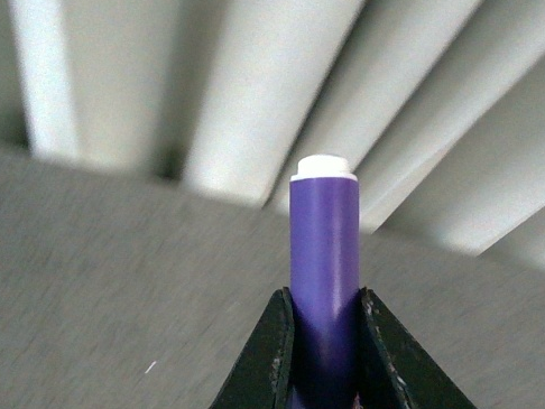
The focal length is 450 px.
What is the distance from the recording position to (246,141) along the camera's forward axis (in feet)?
1.105

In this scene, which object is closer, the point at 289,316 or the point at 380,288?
the point at 289,316

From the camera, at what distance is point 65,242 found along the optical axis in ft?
1.011

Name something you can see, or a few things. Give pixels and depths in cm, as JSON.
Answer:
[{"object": "curtains", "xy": [258, 39], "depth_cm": 26.7}, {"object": "purple pen", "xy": [324, 253], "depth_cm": 9.1}]

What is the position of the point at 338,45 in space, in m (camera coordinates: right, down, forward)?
(0.039, -0.095, 0.269)

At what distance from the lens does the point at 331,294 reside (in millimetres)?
89

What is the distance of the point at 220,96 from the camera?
0.312m

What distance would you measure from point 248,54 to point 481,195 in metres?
0.253

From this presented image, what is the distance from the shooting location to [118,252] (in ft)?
1.037

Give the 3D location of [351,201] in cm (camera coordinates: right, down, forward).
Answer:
(1.7, -0.1, 9.5)

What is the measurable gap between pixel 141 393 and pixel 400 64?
0.253m

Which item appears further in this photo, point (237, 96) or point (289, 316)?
point (237, 96)

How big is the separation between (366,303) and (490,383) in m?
0.327

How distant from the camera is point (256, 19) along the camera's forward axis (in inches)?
10.15

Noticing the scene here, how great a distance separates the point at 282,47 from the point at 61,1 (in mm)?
123

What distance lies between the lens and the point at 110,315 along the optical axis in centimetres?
28.9

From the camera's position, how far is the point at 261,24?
10.16 inches

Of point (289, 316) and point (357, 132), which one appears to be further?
point (357, 132)
